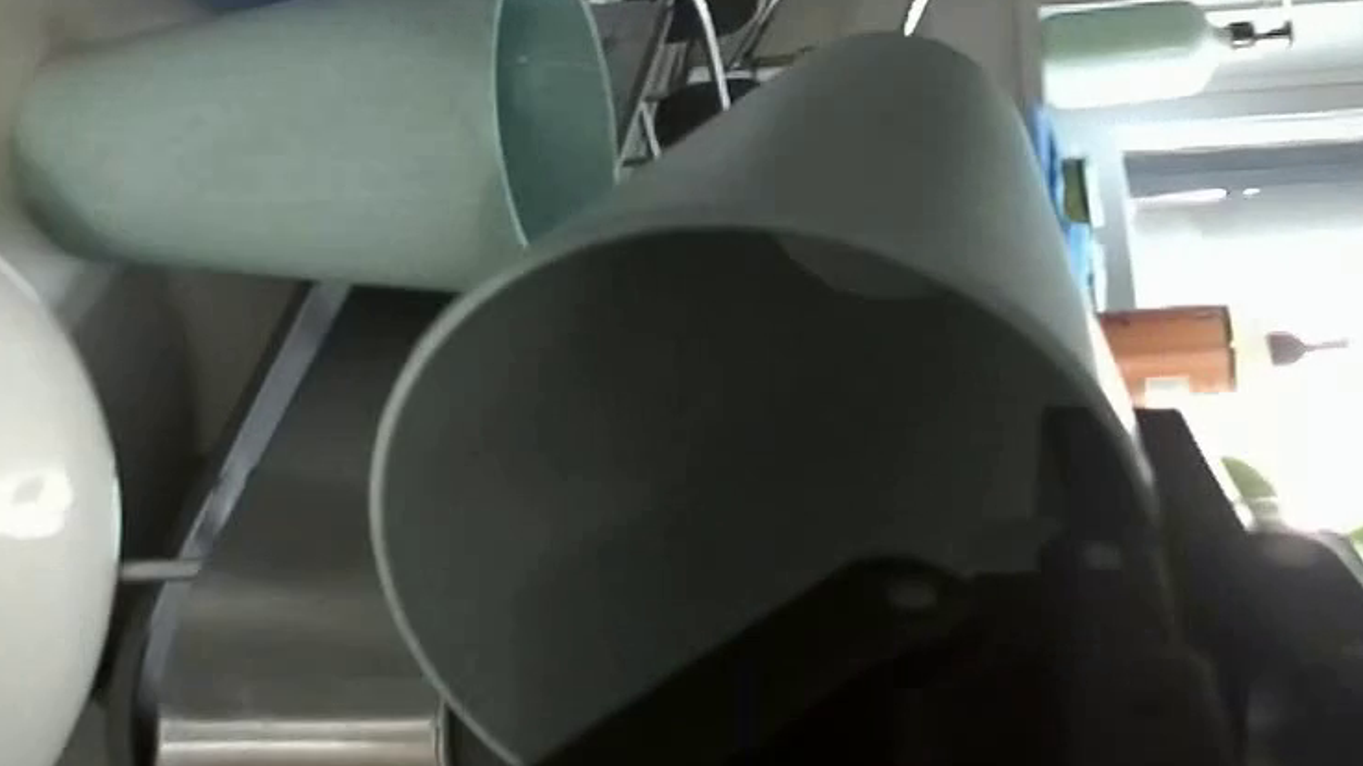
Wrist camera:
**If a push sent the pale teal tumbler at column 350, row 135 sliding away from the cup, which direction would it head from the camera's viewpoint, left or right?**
left

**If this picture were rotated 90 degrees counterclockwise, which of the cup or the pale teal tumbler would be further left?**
the pale teal tumbler

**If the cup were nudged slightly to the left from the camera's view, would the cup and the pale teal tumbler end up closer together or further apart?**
closer together

